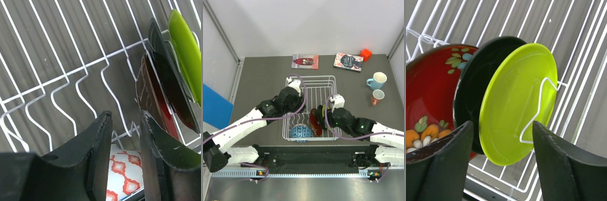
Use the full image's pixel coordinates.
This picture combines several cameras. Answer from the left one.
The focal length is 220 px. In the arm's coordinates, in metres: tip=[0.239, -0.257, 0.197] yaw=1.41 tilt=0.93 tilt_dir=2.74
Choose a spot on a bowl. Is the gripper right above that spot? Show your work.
Bowl: pixel (123, 175)
Spot straight below the gripper: (89, 104)
Error right in the picture ≈ 0.018 m
Error up in the picture ≈ -0.065 m
Picture right, in the arm's axes = (cos(yaw), sin(yaw)) = (cos(1.41), sin(1.41)) = (0.160, 0.987)
Picture up, in the arm's axes = (-sin(yaw), cos(yaw)) = (-0.987, 0.160)
Move = error right * picture right + error up * picture up = 0.018 * (0.160, 0.987) + (-0.065) * (-0.987, 0.160) = (0.067, 0.007) m
New position = tip + move = (0.239, -0.257) + (0.067, 0.007) = (0.306, -0.250) m
Distance to move = sqrt(0.067^2 + 0.007^2) = 0.067 m
Lined up (within 0.02 m)? 0.067 >= 0.02, so no
